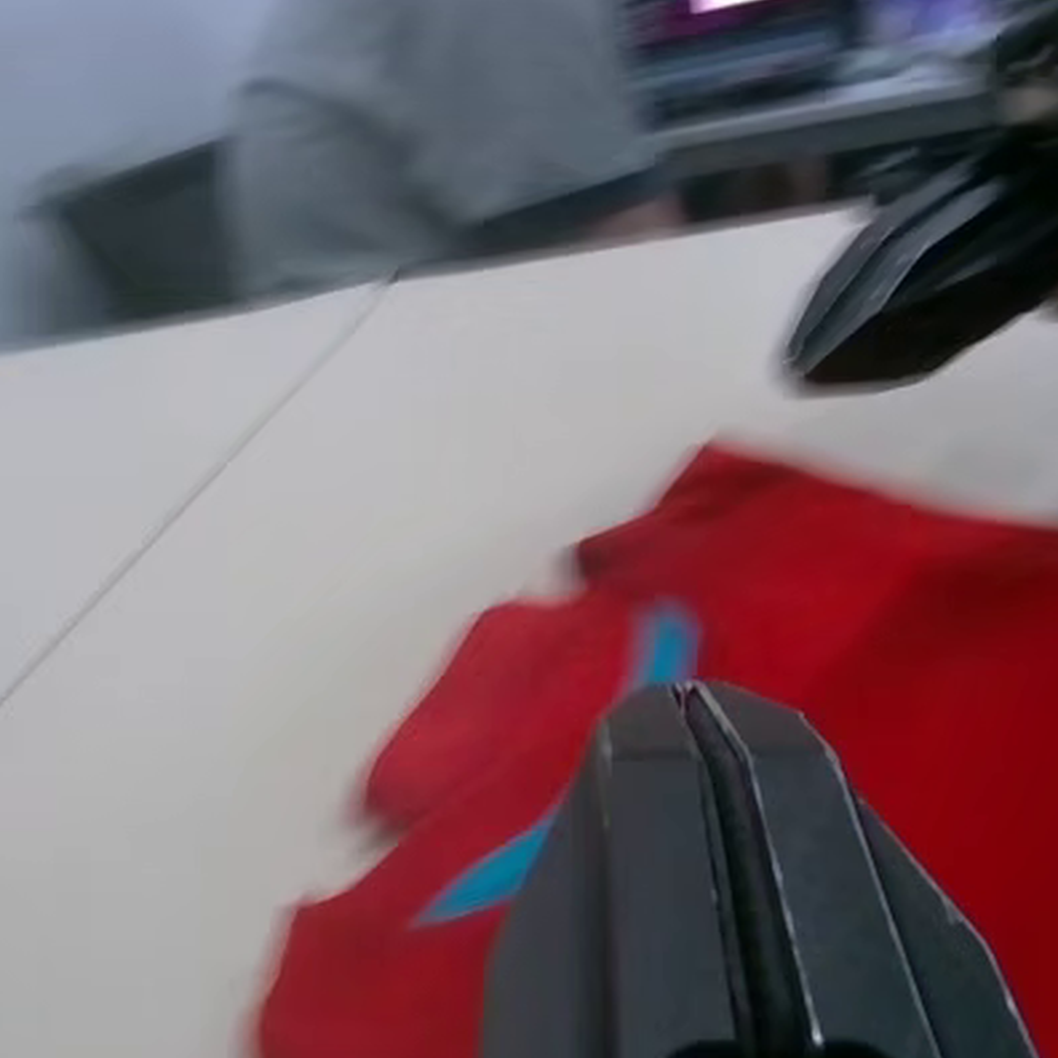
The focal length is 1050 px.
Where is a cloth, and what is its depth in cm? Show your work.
Location: (436, 126)
Endpoints: (228, 156), (626, 76)
Apparent span = √((626 - 228)² + (156 - 76)²) = 406 px
Actual span ≈ 33.0 cm
Distance = focal length × actual span / apparent span = 1050 × 33.0 / 406 = 85.3 cm
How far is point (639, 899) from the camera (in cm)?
6.4
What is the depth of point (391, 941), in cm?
18.9
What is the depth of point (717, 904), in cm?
6.4
